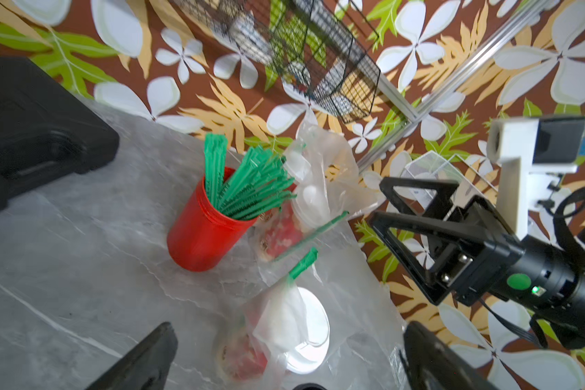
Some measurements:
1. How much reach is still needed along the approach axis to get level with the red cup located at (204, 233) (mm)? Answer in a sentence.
Depth-wise, along the approach, the red cup located at (204, 233) lies in front of the fingers by 231 millimeters.
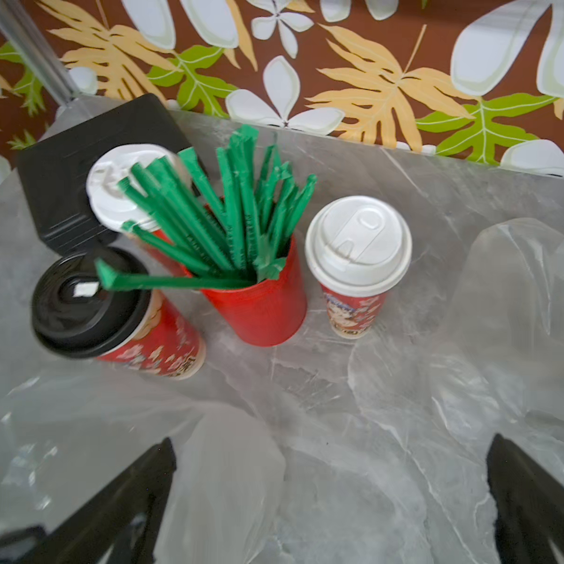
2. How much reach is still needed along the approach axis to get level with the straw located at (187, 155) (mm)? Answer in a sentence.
Depth-wise, along the approach, the straw located at (187, 155) lies in front of the fingers by 234 millimeters.
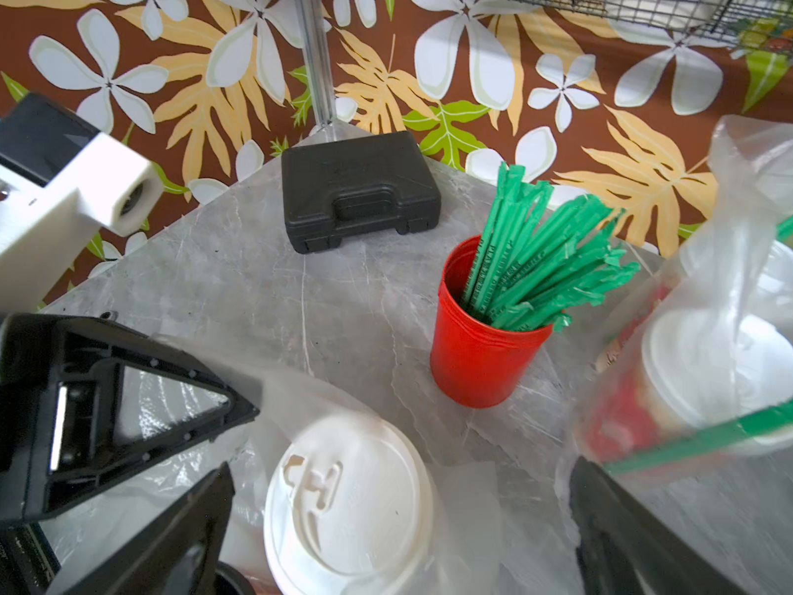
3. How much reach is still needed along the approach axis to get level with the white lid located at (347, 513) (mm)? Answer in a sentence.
Depth-wise, along the approach, the white lid located at (347, 513) lies in front of the fingers by 37 millimeters.
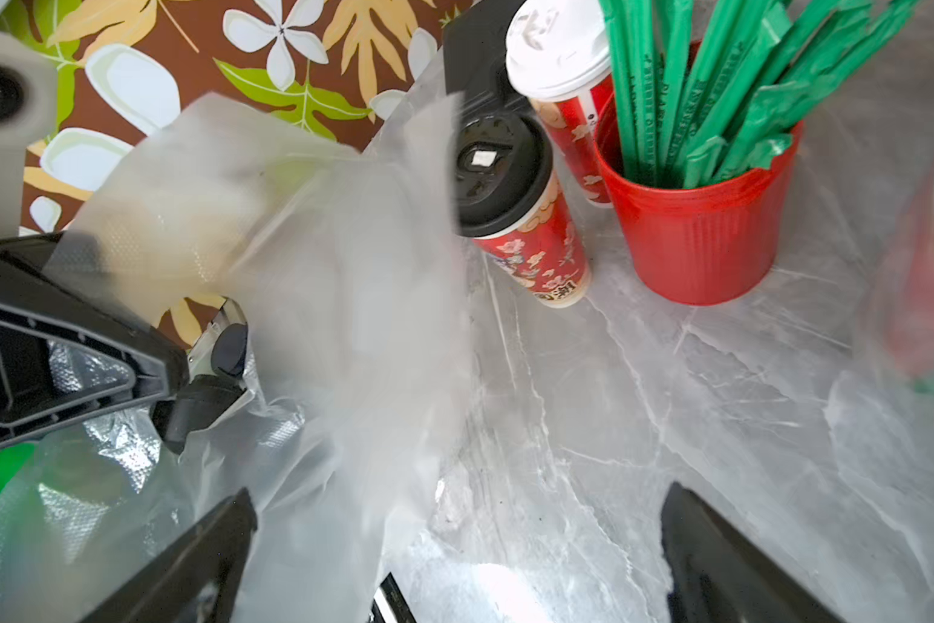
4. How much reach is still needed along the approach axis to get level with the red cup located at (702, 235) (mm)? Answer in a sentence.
Depth-wise, along the approach, the red cup located at (702, 235) lies in front of the fingers by 175 millimeters.
